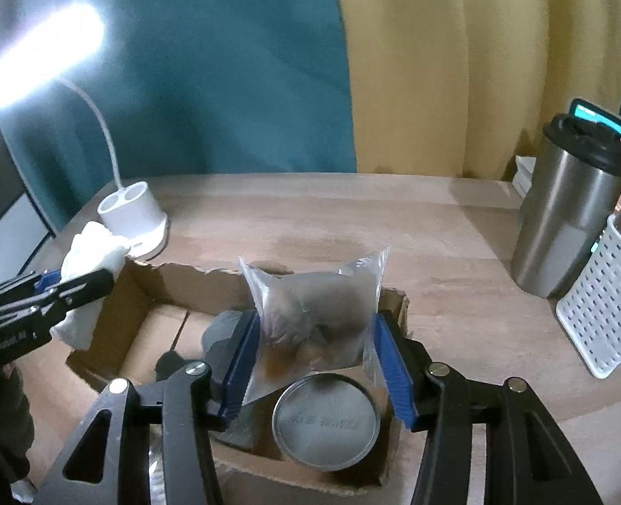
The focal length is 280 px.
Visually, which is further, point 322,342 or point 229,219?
point 229,219

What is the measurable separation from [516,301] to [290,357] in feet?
0.739

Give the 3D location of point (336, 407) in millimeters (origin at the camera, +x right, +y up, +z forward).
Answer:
(13, -79, 125)

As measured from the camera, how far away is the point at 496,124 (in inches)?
11.31

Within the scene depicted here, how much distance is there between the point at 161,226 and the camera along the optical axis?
1.161 feet

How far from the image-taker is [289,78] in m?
0.307

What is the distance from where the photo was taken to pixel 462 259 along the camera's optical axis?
257mm

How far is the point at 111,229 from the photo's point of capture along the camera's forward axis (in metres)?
0.322

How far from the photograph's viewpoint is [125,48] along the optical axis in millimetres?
277

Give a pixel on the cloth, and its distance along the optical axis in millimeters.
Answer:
(92, 246), 153 millimeters

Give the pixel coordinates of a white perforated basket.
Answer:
[612, 304]

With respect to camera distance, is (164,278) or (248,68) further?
(248,68)

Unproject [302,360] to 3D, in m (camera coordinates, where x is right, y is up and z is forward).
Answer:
(-0.004, -0.050, 0.122)

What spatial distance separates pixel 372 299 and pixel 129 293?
23.6cm

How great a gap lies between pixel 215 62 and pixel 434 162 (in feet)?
1.124

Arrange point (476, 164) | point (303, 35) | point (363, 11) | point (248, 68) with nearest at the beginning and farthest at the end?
1. point (363, 11)
2. point (303, 35)
3. point (248, 68)
4. point (476, 164)

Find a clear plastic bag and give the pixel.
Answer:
(316, 304)

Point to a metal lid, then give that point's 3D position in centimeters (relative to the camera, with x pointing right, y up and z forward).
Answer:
(326, 421), at (0.7, -8.5, 12.0)

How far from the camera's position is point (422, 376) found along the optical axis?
2.81 inches

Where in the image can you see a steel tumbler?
(567, 215)

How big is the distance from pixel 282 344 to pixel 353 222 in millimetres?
231

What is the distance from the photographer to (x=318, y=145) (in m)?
0.384
